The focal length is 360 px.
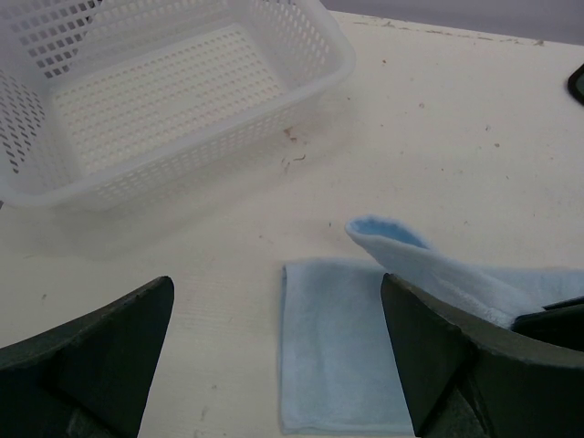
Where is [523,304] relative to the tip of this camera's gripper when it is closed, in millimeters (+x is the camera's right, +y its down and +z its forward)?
(126, 19, 37)

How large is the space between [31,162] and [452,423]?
0.39 meters

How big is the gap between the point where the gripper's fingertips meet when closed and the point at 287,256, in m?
0.23

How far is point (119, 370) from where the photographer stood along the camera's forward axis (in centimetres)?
10.1

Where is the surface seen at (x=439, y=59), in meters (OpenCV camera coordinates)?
(0.202, -0.232, 0.505)

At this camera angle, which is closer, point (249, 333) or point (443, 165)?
point (249, 333)

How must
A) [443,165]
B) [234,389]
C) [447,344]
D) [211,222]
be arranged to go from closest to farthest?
[447,344] < [234,389] < [211,222] < [443,165]

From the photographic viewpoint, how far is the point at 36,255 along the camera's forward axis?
0.36 m

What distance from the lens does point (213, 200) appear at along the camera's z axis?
0.40m

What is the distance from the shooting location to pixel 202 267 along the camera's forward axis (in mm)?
370

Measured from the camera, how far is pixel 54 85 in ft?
1.43

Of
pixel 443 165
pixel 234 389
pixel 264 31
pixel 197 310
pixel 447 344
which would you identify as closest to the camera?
pixel 447 344

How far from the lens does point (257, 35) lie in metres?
0.48

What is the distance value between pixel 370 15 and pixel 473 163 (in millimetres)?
277

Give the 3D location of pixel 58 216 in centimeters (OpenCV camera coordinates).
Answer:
(-26.0, -0.6, 38.2)

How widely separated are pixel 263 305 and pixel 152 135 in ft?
0.79

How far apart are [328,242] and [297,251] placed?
0.117ft

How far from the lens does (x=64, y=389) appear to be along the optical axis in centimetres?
7.7

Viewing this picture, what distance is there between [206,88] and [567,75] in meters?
0.51

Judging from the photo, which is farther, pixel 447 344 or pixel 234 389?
pixel 234 389

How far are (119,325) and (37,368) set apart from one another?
3.3cm

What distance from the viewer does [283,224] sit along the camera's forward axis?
39.4 cm

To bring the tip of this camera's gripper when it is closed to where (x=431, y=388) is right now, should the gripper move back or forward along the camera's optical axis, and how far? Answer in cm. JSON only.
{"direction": "back", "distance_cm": 4.9}

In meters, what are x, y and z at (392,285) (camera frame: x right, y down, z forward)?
(0.036, 0.024, 0.135)

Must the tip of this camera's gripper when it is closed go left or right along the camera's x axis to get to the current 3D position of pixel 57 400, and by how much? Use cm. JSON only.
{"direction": "left", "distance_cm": 4.3}

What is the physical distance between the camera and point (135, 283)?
1.180 ft

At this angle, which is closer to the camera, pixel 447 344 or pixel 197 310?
pixel 447 344
